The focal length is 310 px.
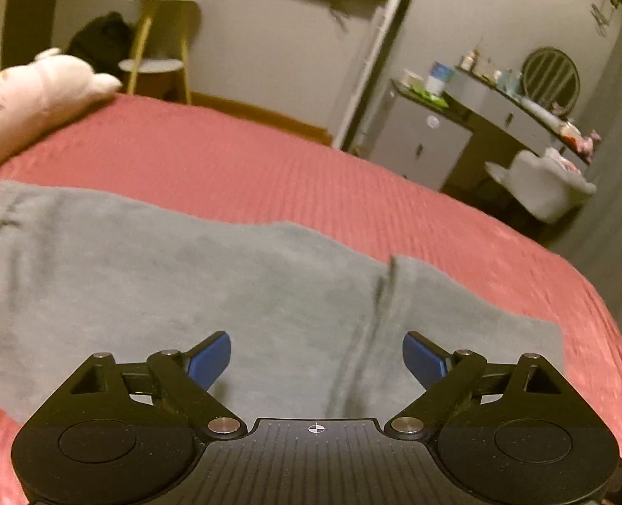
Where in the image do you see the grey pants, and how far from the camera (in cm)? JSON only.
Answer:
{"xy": [198, 277], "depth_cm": 22.2}

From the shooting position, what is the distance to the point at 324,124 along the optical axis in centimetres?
165.4

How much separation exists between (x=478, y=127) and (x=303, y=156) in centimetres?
116.9

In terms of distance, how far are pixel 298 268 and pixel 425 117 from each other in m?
1.209

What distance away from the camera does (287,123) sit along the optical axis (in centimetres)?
167.5

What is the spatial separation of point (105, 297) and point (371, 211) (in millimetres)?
324

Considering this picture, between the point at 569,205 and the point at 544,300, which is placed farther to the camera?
the point at 569,205

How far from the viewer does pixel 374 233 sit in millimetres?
371

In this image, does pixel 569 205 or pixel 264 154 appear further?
pixel 569 205

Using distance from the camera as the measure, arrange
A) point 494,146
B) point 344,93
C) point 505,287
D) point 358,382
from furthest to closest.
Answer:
point 344,93
point 494,146
point 505,287
point 358,382

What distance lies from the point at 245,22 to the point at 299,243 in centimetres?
165.8

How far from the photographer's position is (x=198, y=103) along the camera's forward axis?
162.2 centimetres

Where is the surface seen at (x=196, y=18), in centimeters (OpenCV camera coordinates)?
(-64.2, -130.7, 130.0)

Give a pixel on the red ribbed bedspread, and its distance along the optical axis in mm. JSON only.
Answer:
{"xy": [273, 173], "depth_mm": 399}

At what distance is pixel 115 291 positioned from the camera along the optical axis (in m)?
0.199

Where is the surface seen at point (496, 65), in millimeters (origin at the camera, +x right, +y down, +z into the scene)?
(950, -979, 1199)

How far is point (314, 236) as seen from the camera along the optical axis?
0.276 meters

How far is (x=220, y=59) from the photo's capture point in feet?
4.776

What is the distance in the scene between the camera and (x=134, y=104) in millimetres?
443
